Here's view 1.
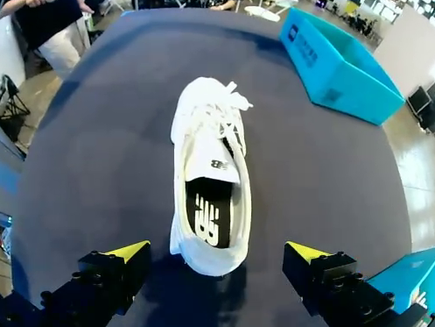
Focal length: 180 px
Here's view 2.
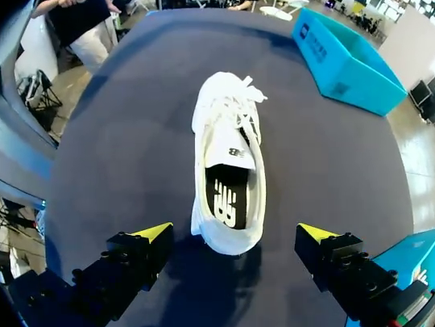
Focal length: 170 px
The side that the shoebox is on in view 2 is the right.
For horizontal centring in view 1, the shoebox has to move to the left.
